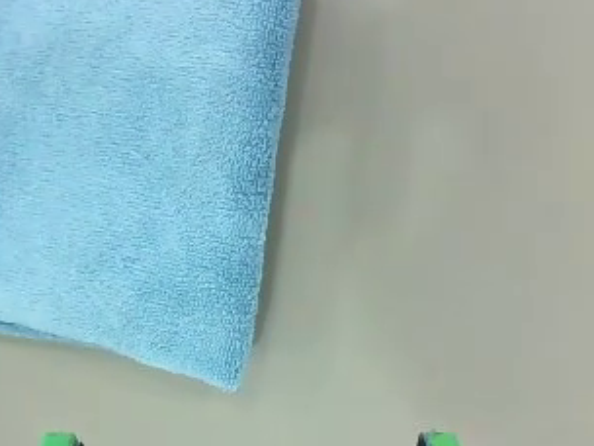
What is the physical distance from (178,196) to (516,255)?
0.131 m

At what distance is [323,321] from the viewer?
28.0cm

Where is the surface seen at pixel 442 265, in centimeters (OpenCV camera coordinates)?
(5.7, 1.6, 27.2)

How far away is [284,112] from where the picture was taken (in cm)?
26.7

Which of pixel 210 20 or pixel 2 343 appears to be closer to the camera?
pixel 210 20

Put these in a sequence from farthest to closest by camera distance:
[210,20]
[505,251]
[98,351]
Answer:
[98,351], [505,251], [210,20]

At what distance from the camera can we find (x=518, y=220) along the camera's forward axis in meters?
0.267

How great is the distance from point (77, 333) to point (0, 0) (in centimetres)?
13.9

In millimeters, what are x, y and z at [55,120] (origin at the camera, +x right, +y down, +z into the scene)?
(-94, -41, 266)

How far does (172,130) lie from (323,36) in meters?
0.066

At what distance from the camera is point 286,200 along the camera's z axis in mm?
273

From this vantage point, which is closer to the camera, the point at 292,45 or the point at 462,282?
the point at 292,45

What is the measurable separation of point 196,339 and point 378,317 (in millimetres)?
72

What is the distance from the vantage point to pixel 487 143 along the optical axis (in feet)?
0.862

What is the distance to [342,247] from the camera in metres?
0.275

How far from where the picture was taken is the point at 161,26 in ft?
0.834

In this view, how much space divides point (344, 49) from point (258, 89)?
0.039 metres

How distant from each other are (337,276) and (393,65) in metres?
0.084

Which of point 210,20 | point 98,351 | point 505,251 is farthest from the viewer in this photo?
point 98,351

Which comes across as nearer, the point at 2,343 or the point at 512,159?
the point at 512,159

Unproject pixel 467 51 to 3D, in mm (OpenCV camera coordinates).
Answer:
(65, -64, 257)

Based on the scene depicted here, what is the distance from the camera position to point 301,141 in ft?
0.880

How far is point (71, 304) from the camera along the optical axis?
26.5 cm
